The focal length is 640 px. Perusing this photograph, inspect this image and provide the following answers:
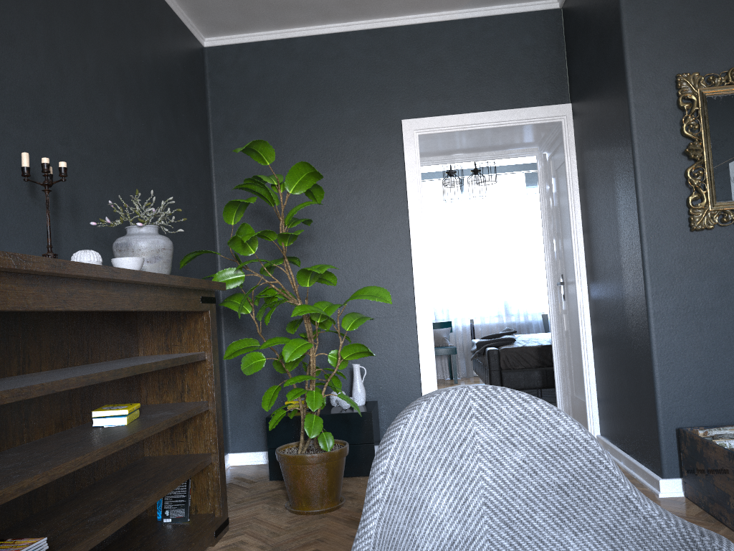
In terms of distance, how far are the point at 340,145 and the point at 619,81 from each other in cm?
188

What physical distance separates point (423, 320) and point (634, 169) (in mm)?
1690

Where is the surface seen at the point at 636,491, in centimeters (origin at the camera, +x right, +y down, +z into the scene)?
(48, 37, 113)

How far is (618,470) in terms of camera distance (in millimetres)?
1154

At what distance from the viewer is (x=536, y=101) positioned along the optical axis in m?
4.31

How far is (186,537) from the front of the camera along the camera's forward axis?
105 inches

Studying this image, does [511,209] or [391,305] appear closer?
[391,305]

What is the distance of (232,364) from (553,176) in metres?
2.88

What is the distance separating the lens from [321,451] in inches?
126

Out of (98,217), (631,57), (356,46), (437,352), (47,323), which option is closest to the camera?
(47,323)

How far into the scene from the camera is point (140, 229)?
2640 millimetres

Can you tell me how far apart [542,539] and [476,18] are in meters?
3.95

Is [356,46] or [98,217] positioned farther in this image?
[356,46]

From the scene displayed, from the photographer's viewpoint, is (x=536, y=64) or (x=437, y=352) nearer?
(x=536, y=64)

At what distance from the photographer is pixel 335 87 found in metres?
4.44

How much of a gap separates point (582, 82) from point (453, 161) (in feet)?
4.87

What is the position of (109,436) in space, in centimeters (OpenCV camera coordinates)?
(-88, 51, 217)

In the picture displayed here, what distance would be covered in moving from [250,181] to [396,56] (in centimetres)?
170

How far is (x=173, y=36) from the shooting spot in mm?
3936

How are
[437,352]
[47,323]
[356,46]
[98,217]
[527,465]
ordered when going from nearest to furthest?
[527,465] < [47,323] < [98,217] < [356,46] < [437,352]

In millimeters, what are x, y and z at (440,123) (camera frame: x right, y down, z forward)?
(500, -1100, 4322)

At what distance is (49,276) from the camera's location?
171 centimetres

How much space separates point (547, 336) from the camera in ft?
21.4
